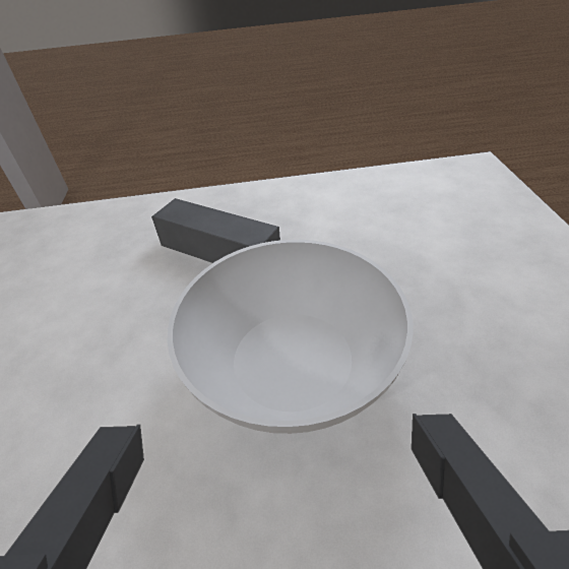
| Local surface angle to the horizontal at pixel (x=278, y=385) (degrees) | 0° |
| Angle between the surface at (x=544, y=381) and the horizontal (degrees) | 0° |
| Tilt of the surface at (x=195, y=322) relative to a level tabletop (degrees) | 60° |
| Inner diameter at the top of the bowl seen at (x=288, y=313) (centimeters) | 18 cm |
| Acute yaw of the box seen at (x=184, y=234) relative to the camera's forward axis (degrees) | 58° |
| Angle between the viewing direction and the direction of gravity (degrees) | 46° |
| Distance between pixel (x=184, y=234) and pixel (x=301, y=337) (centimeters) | 18 cm |
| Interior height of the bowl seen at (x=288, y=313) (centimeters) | 6 cm |
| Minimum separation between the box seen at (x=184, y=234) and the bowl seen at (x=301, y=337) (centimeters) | 2 cm |
